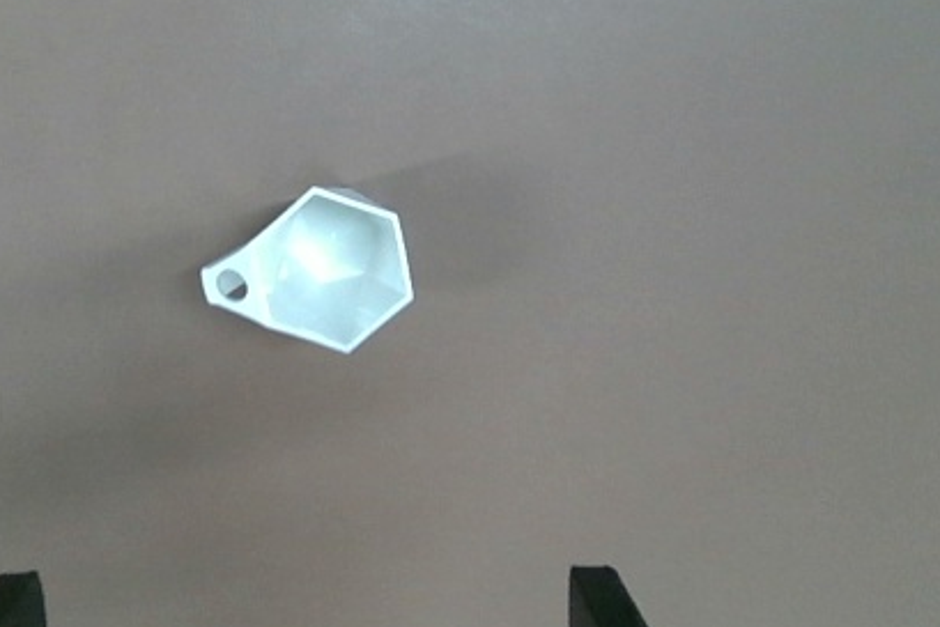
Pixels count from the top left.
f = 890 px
Can you tell me the distance from the gripper's fingers to the cup? It may not be in the frame, in which case answer not visible. Answer: 36.3 centimeters.
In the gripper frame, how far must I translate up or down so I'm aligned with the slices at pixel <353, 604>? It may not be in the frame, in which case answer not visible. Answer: not visible
